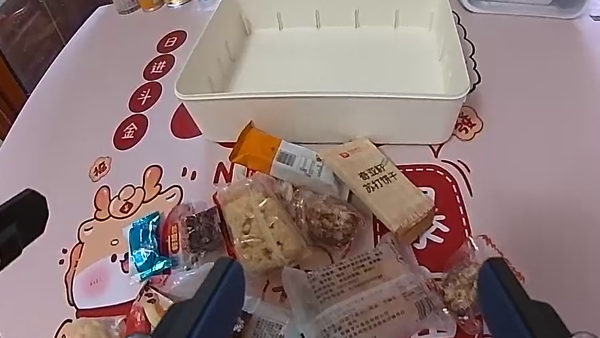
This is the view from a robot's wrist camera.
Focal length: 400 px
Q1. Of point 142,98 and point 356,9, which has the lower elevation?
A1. point 142,98

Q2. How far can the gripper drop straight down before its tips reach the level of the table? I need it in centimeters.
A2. 22.3 cm

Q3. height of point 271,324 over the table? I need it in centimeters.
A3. 3.1 cm

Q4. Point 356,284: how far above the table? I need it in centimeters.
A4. 4.9 cm

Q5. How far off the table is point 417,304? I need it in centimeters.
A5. 4.1 cm

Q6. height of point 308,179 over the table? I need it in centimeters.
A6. 2.1 cm

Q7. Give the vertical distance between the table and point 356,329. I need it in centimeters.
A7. 5.1 cm

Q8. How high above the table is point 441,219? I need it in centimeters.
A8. 0.0 cm

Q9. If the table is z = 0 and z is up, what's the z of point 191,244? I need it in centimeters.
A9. 1.5 cm

